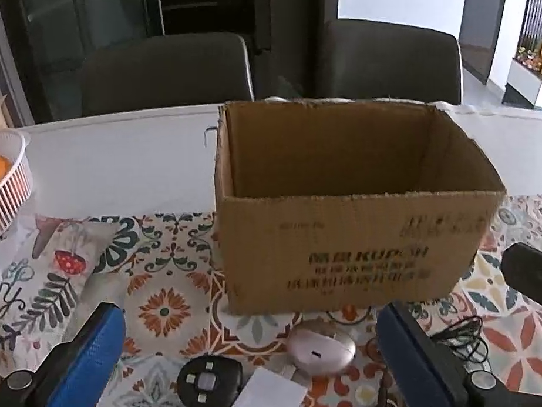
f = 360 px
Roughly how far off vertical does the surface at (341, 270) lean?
about 1 degree
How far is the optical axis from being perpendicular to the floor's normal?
about 43 degrees
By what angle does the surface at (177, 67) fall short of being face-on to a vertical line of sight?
about 61 degrees
